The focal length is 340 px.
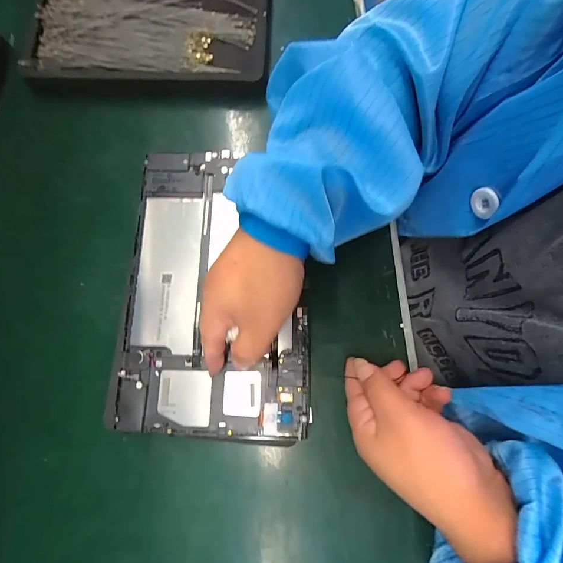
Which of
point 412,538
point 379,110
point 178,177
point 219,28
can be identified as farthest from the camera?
point 219,28

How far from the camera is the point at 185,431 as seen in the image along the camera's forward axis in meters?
0.26

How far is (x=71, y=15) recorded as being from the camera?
0.37 metres

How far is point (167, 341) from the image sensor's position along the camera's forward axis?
0.894 feet

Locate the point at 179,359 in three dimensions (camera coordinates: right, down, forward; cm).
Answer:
(-8.3, 6.4, 26.9)

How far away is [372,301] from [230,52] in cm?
29.9

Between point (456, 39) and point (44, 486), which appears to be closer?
point (456, 39)

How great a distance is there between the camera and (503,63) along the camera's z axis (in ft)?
0.60

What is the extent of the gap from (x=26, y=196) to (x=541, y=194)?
43.2 centimetres

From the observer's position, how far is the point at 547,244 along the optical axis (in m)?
0.19

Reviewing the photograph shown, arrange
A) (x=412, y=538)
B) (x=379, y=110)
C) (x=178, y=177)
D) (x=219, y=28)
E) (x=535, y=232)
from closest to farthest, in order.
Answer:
(x=379, y=110)
(x=535, y=232)
(x=412, y=538)
(x=178, y=177)
(x=219, y=28)

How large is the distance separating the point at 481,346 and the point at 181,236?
0.836ft

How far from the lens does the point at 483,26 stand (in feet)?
0.61

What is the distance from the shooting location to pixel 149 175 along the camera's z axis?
11.96 inches

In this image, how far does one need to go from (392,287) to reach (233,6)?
346 mm

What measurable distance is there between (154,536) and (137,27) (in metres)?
0.48

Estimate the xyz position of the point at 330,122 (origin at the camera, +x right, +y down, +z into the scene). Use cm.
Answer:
(2.8, -9.1, 19.6)

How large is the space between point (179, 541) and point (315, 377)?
0.17 metres

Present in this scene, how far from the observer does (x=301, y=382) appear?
0.865ft

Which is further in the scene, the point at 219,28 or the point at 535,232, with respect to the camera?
the point at 219,28

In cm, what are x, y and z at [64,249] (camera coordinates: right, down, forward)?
(-21.3, -3.1, 32.5)

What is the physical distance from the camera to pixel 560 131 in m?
0.17

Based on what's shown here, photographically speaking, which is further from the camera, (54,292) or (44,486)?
(54,292)
